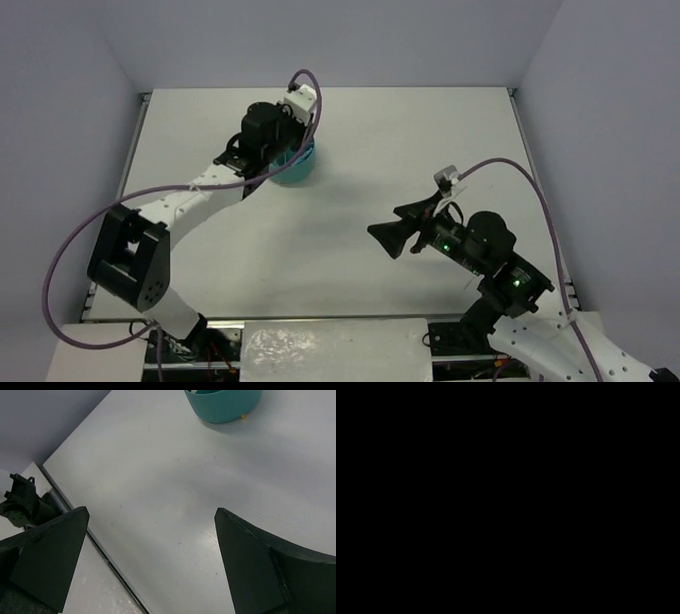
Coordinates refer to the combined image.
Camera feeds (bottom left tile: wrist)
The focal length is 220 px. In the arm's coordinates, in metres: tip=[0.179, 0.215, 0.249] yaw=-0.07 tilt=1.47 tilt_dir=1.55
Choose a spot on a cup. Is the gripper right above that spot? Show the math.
Cup: at (225, 403)
Spot straight below the gripper: (229, 577)
Error right in the image ≈ 0.057 m
Error up in the image ≈ 0.279 m
Image right, in the arm's axes = (cos(yaw), sin(yaw)) = (cos(-0.07), sin(-0.07)) = (0.998, -0.070)
Image up, in the arm's axes = (-sin(yaw), cos(yaw)) = (0.070, 0.998)
Move = error right × image right + error up × image up = 0.057 × (0.998, -0.070) + 0.279 × (0.070, 0.998) = (0.076, 0.274) m
New position = tip + move = (0.179, 0.215) + (0.076, 0.274) = (0.255, 0.489) m
Length of the move = √(0.076² + 0.274²) = 0.284 m
Lined up (within 0.02 m)? 0.284 ≥ 0.02, so no
